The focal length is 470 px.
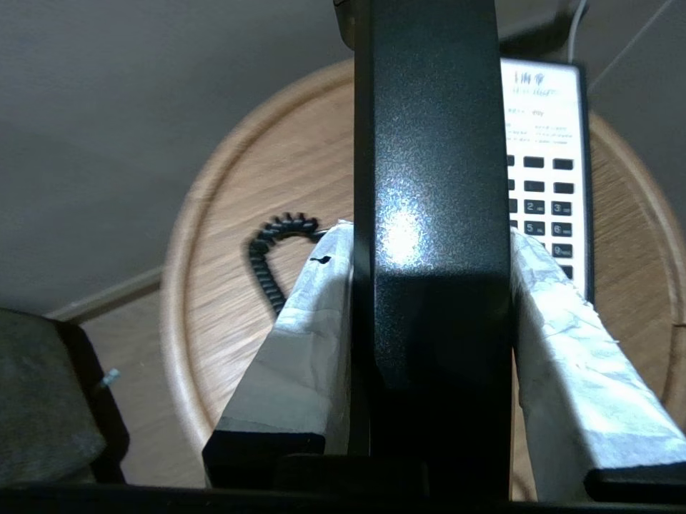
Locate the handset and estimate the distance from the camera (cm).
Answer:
(431,214), 9.4 cm

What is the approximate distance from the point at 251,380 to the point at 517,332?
0.052m

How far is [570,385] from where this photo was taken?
64 millimetres

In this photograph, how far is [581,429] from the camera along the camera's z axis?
0.190 feet

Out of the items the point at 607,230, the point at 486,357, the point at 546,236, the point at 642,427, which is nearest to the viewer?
the point at 642,427

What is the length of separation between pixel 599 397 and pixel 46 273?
2.677 feet

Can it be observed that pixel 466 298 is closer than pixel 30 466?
Yes

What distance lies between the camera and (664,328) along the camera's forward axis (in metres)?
0.347

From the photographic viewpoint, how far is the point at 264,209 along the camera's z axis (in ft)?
1.201

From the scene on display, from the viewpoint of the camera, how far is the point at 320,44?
495 millimetres

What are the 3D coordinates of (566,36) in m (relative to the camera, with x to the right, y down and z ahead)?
(0.342, -0.339, 0.687)

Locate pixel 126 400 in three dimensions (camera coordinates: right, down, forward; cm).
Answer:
(-41.6, 27.8, 93.1)

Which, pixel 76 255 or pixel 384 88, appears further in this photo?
pixel 76 255

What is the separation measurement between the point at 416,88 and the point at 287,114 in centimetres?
30.1

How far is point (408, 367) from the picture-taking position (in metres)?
0.087

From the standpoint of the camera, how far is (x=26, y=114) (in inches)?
16.91

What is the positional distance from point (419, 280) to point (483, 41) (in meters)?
0.058

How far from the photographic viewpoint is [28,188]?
0.526 metres
